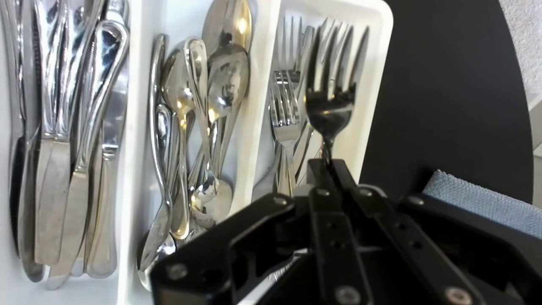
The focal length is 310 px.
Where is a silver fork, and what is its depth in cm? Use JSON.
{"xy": [283, 101], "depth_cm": 27.6}
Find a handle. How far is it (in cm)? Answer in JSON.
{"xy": [110, 29], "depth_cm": 22.9}
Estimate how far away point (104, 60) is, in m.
0.233
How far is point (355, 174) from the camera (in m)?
0.278
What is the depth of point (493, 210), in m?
0.360
